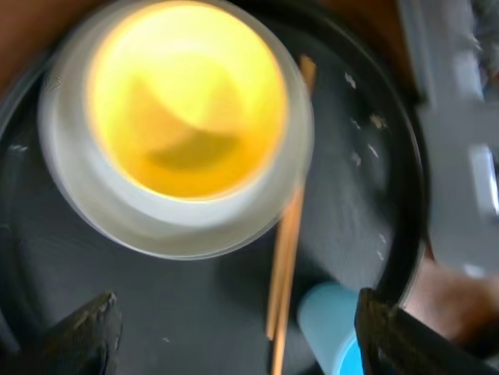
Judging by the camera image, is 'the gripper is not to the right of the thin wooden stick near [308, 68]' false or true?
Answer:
True.
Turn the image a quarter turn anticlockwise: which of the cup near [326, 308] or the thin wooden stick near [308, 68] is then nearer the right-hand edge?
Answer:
The cup.
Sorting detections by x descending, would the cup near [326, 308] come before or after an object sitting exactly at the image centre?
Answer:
Before.
